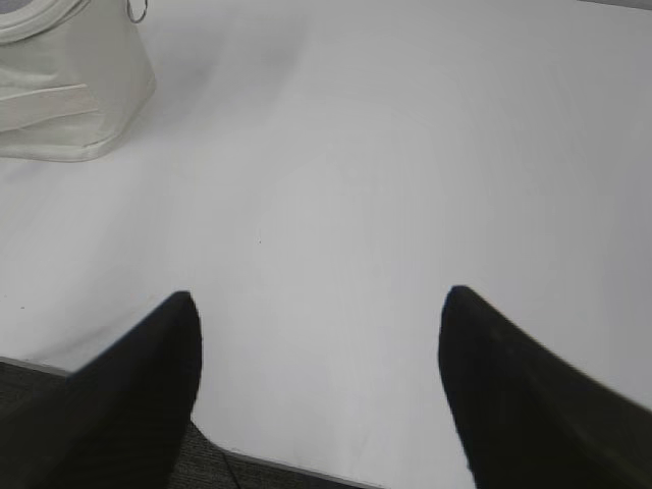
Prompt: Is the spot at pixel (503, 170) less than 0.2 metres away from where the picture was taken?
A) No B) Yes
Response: A

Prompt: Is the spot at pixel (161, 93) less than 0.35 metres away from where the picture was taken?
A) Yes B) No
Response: B

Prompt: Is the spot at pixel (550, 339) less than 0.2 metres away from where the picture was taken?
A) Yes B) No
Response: B

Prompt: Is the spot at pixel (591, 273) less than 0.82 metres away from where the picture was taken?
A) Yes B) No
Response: A

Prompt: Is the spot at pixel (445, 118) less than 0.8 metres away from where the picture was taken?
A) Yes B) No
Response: A

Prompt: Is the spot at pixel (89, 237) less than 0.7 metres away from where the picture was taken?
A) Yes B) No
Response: A

